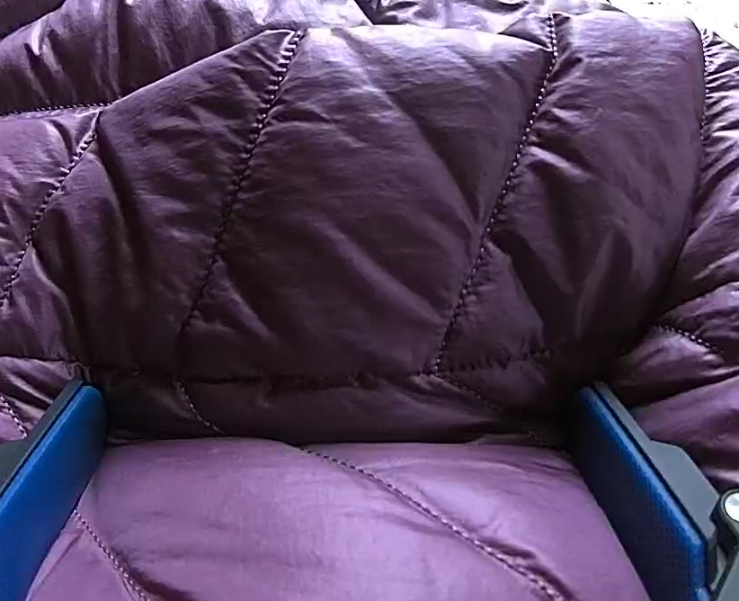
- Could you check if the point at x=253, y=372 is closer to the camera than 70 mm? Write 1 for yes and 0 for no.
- 0
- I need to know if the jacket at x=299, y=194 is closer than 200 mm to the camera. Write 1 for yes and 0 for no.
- 1
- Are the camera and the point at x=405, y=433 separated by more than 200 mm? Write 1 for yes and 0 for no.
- 0
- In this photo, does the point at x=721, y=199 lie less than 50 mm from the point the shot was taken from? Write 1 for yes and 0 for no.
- 0
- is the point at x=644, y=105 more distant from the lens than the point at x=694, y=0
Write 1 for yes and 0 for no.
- 0
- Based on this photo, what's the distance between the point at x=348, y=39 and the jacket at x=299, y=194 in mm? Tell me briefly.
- It's about 33 mm.
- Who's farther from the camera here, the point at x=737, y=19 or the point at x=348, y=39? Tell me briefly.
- Farther: the point at x=737, y=19
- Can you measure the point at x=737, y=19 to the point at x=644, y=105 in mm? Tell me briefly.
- I'd say 366 mm.
